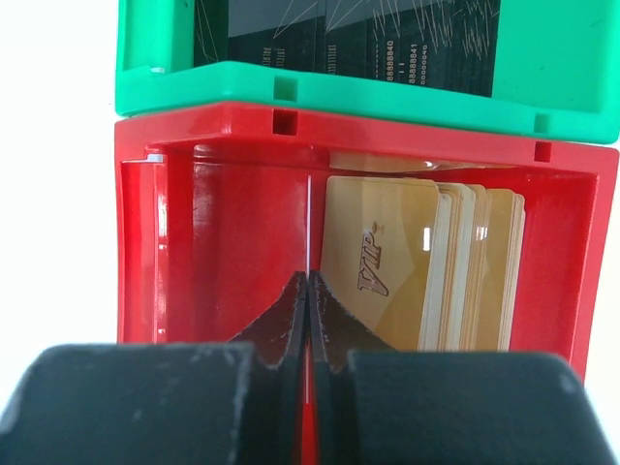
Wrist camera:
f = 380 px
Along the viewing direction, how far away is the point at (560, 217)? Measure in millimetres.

150 millimetres, roughly.

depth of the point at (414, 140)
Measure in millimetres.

I'd say 116 millimetres.

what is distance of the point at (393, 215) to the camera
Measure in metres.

0.171 metres or so.

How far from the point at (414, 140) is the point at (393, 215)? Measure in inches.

roughly 2.3 inches

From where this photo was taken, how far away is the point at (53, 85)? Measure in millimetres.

I'd say 158 millimetres.

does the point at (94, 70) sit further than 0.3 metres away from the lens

Nope

